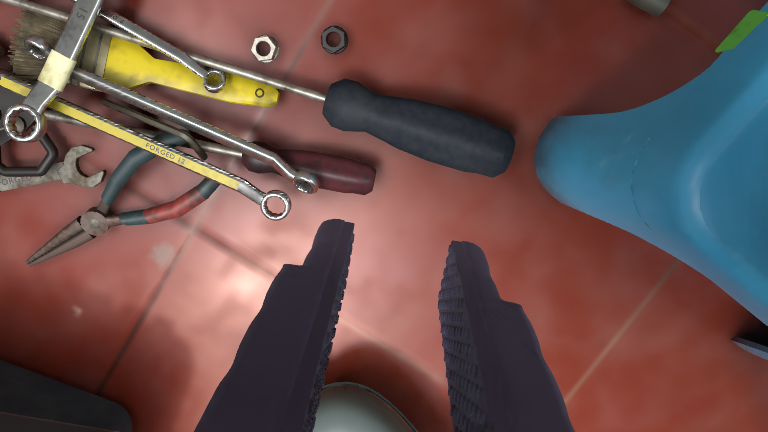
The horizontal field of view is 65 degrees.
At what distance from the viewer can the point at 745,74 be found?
10.57 inches

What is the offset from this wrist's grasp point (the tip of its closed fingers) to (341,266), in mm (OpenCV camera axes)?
(-16, -2, -42)

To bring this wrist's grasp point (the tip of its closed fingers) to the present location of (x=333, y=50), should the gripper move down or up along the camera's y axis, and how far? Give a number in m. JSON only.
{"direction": "up", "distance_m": 0.124}

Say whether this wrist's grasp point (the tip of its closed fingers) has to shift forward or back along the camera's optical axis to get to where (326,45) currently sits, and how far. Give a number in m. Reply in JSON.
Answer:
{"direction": "forward", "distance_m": 0.188}

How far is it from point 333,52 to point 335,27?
0.052ft

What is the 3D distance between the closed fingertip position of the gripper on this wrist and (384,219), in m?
0.223

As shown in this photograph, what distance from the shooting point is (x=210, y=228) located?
1.429 feet

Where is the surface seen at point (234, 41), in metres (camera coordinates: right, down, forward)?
(-0.100, -0.117, 0.406)

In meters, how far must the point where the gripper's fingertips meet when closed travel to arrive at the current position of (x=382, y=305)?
0.243

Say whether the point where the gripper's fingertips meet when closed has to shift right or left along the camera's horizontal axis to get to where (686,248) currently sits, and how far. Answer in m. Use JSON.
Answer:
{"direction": "right", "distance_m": 0.142}

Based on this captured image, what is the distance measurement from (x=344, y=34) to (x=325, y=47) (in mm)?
15

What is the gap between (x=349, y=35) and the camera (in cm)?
40.3

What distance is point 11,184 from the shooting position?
1.404 ft

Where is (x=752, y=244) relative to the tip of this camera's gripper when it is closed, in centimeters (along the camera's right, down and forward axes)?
(16.2, -0.3, 6.6)

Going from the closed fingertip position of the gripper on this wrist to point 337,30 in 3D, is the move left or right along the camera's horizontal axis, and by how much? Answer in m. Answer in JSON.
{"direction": "left", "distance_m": 0.035}

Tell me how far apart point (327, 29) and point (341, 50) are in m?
0.017

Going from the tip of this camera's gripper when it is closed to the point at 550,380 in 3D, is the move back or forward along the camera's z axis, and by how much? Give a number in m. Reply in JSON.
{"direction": "back", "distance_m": 0.082}

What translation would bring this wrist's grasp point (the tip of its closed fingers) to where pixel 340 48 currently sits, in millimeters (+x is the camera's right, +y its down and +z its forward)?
(-33, -126, 189)

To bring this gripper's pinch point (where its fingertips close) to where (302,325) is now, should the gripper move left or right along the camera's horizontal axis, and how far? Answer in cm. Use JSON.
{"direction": "left", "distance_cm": 2.2}

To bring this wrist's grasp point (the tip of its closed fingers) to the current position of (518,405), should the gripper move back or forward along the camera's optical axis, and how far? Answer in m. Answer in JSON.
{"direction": "back", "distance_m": 0.093}
